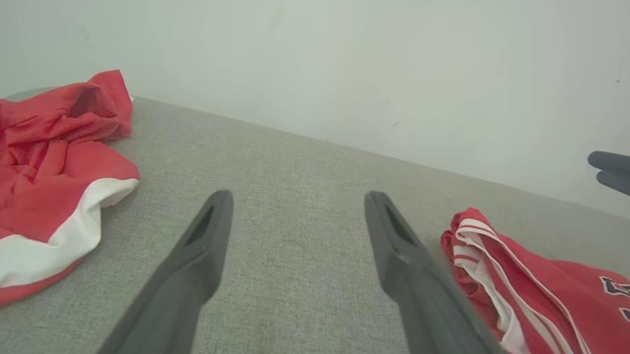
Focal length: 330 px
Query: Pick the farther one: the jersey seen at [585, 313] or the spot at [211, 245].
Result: jersey seen at [585, 313]
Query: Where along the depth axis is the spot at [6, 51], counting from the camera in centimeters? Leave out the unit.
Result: 54.2
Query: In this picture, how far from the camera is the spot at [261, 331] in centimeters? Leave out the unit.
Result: 19.0
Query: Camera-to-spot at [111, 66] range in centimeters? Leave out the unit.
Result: 56.9
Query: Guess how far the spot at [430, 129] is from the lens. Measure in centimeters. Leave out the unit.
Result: 66.9
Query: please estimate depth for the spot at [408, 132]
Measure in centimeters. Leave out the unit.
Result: 66.9
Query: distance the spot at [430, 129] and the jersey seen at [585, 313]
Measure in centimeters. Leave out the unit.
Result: 47.0
